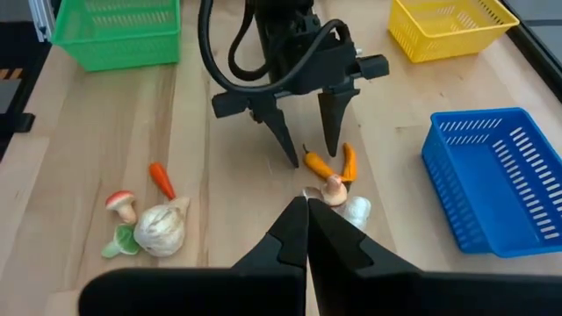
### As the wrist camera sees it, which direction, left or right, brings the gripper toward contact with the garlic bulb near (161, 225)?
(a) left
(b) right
(a) left

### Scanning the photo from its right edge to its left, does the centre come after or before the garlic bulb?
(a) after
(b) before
(b) before

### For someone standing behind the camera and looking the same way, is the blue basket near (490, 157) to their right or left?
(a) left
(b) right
(b) right

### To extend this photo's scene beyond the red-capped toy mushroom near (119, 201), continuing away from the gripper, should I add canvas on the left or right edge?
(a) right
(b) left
(b) left

